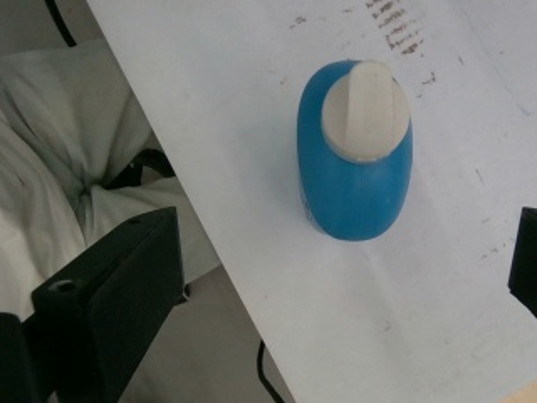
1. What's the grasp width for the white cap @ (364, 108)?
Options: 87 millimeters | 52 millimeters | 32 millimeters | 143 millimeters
32 millimeters
